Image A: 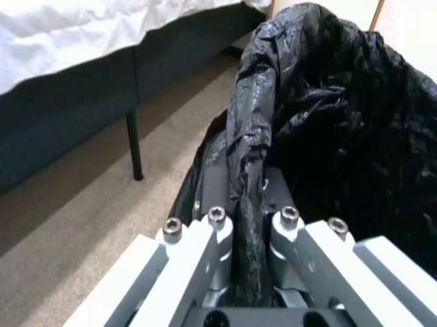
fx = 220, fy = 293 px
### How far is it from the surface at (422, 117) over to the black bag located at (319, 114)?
Approximately 7.8 cm

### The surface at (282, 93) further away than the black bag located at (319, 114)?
No

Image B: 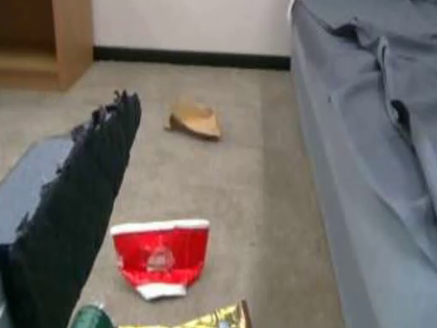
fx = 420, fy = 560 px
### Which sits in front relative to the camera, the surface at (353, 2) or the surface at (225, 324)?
The surface at (225, 324)

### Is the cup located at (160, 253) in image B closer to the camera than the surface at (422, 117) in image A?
No

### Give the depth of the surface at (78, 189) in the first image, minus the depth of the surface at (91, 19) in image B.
-110.8 cm

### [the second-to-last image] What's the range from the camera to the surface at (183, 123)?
Approximately 89.3 cm

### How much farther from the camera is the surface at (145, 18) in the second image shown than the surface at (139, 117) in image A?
84.2 cm

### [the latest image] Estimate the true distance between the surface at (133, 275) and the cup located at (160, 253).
Approximately 5.2 cm

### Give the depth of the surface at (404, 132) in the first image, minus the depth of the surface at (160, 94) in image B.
-133.0 cm

